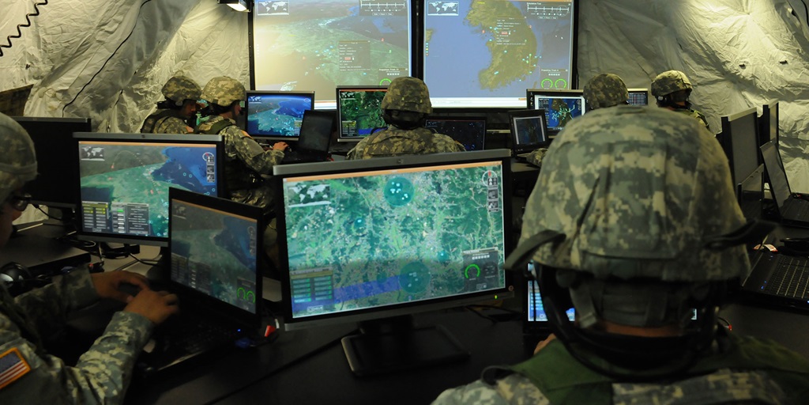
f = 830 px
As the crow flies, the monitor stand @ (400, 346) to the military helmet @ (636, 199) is 0.80 m.
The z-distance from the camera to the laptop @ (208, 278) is 1.85 m.
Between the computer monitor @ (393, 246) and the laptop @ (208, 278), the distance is 0.44 m.
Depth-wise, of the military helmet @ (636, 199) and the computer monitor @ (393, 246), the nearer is the military helmet.
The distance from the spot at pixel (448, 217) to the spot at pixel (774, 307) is 0.88 m.
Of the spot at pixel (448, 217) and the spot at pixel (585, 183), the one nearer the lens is the spot at pixel (585, 183).
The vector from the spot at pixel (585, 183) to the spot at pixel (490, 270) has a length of 0.67 m.
